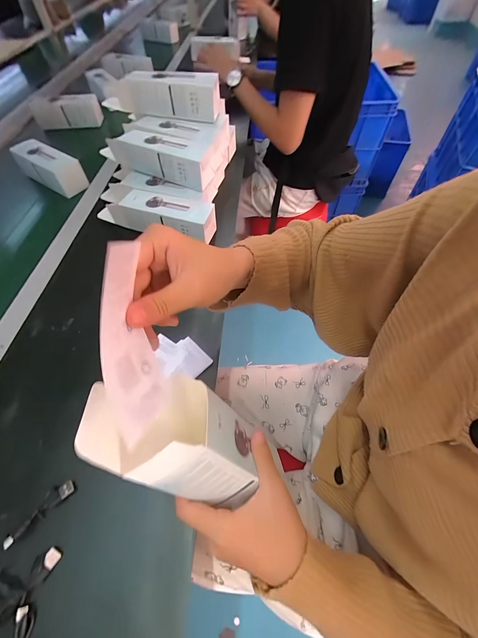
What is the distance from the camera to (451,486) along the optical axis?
0.672 ft

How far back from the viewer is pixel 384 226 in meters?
0.281

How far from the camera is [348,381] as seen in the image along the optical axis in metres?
0.461

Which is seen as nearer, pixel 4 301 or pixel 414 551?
pixel 414 551

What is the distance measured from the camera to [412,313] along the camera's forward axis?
0.254 meters

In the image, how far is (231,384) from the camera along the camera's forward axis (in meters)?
0.500

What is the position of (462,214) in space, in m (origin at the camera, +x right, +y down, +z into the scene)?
(0.176, -0.082, 0.209)

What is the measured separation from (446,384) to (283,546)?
0.190 m

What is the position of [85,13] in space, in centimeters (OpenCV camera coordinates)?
(-97.4, -193.6, 169.0)

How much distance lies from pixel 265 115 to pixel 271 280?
0.745 m

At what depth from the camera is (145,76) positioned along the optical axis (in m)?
0.485

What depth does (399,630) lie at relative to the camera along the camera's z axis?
0.713 feet

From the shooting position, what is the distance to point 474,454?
0.192 metres

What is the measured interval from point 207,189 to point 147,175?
118 mm

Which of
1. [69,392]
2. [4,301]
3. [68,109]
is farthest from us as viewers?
[68,109]

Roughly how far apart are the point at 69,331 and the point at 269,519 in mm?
367

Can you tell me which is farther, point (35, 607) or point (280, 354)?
point (280, 354)

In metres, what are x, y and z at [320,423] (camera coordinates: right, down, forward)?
(0.133, 0.172, 0.436)

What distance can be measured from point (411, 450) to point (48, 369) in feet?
1.465

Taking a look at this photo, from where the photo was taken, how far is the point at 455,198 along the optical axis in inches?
8.52

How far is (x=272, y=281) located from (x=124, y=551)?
340 mm

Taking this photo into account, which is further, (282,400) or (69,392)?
(282,400)

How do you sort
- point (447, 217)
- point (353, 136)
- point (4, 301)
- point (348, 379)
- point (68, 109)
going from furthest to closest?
point (353, 136)
point (68, 109)
point (4, 301)
point (348, 379)
point (447, 217)
